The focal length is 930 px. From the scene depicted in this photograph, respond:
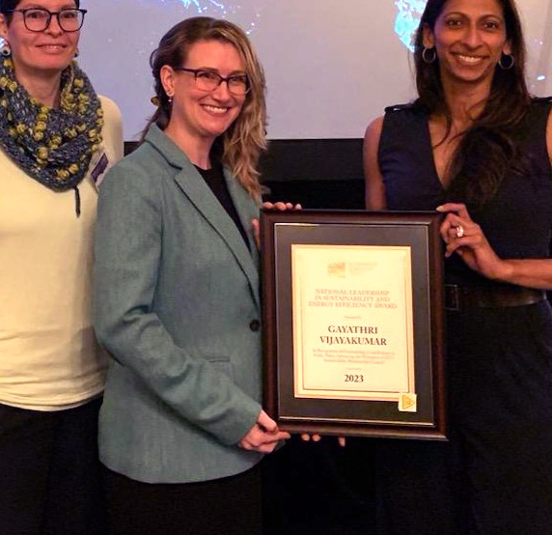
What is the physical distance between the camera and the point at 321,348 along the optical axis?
181cm

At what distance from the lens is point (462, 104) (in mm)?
2035

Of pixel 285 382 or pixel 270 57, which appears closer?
pixel 285 382

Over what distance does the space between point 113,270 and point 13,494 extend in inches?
22.9

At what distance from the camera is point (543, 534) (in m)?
1.96

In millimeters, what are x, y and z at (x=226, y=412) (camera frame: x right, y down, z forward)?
(-89, 259, 1674)

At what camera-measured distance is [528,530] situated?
6.42ft

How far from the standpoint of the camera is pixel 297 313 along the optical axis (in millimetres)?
1798

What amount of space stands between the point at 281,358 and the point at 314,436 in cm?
17

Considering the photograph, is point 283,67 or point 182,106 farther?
point 283,67

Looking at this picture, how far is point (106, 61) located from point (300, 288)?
145cm

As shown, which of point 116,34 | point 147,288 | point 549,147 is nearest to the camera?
point 147,288

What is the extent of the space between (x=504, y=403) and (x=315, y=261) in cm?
50

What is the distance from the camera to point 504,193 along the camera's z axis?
193 cm

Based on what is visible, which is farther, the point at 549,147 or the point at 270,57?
the point at 270,57

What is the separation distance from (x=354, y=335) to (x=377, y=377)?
93mm

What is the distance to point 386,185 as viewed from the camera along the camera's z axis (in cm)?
212

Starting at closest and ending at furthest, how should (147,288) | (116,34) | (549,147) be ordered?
1. (147,288)
2. (549,147)
3. (116,34)

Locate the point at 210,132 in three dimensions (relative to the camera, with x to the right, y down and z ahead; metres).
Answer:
(-0.12, -0.26, 1.76)

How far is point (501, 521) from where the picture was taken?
6.41 feet

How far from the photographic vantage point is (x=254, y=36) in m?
3.07

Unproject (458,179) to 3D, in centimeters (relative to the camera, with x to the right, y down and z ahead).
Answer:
(38, -18, 194)

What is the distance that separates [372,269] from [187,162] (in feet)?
1.35
